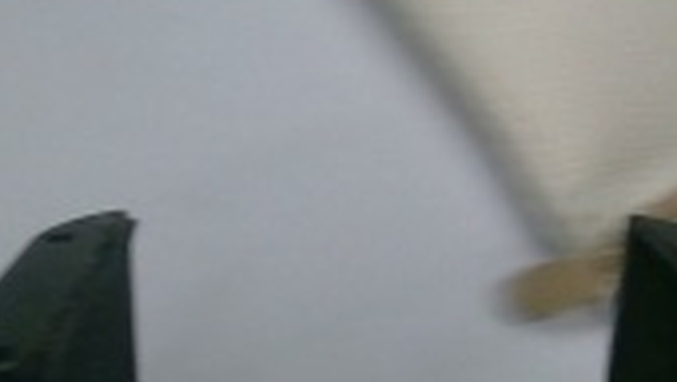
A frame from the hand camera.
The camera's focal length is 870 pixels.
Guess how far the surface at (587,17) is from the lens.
About 22.2 centimetres.
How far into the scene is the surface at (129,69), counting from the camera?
About 19.4 centimetres.
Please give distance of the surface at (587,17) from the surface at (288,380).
About 12.4 centimetres.
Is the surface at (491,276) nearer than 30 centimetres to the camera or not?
Yes.
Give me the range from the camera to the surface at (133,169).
About 17.9 centimetres.
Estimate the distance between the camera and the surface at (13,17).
About 19.8 centimetres.
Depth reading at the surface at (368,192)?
About 18.3 centimetres.
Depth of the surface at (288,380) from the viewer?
About 15.6 centimetres.
